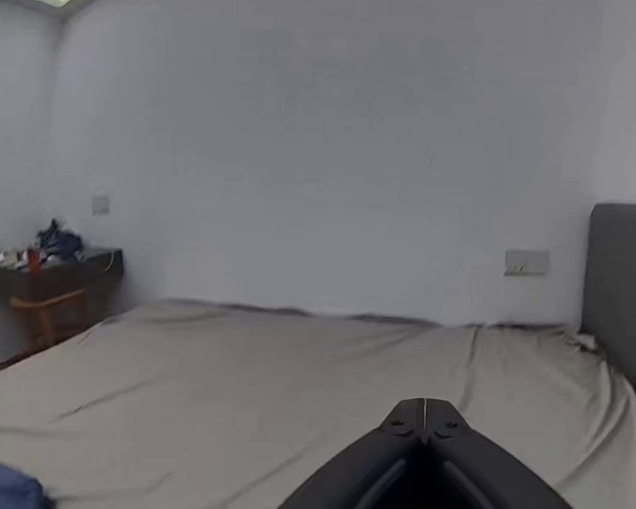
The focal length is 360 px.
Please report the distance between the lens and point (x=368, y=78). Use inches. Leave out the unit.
50.5
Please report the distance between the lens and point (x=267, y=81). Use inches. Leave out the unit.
56.2
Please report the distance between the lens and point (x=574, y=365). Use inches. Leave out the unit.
33.2
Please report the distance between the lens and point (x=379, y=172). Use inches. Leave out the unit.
52.3
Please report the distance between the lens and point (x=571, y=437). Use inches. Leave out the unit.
21.7
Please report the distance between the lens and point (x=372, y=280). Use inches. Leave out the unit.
55.5
